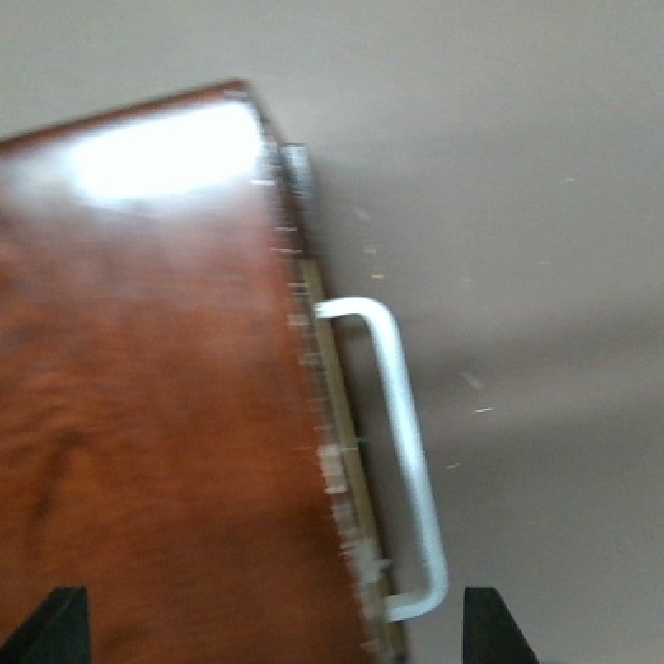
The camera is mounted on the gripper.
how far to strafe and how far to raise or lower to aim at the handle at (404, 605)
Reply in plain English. Go 5.6 cm right and 7.9 cm down.
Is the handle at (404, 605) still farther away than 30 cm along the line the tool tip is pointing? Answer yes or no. no
